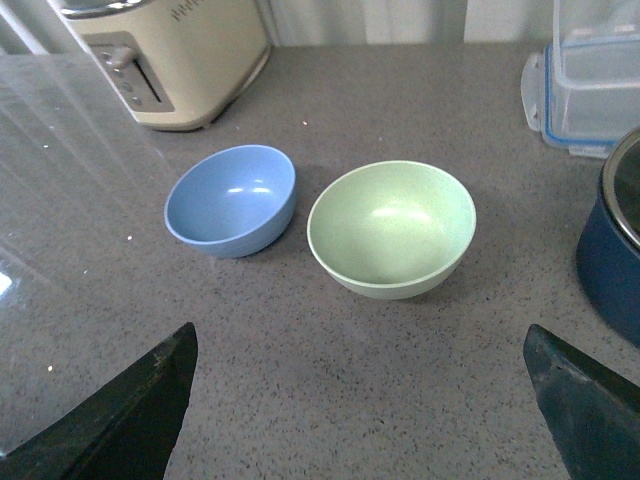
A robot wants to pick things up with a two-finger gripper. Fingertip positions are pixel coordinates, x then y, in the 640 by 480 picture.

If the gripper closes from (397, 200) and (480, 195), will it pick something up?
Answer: No

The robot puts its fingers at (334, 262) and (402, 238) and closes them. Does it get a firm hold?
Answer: No

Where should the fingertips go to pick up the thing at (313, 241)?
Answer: [[409, 238], [502, 231]]

